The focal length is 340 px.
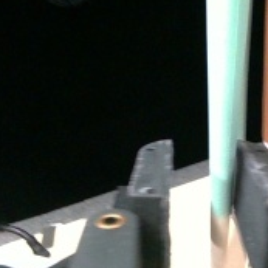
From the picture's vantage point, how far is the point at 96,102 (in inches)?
45.09

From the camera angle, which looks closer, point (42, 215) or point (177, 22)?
point (177, 22)

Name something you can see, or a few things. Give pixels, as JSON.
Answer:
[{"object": "glossy mint handle", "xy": [226, 73]}, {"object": "mint-handled utensil", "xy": [226, 104]}]

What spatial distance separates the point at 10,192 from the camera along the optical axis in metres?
1.244

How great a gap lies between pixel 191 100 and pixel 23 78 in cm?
56.3

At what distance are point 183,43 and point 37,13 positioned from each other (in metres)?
0.452

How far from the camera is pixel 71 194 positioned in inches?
51.46

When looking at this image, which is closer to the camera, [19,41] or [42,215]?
[19,41]

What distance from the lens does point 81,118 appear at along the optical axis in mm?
1159

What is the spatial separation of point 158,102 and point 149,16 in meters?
0.298

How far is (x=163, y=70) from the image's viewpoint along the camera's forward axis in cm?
114.1

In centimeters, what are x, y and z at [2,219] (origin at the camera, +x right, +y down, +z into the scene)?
(-48.2, 31.6, 129.4)

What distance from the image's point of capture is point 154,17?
3.440ft

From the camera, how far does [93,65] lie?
1.081m

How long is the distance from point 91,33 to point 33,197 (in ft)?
2.084

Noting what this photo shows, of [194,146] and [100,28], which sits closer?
[100,28]

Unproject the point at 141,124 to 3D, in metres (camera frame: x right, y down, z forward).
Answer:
(0.031, -0.034, 1.225)

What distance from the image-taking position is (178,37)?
3.600 ft
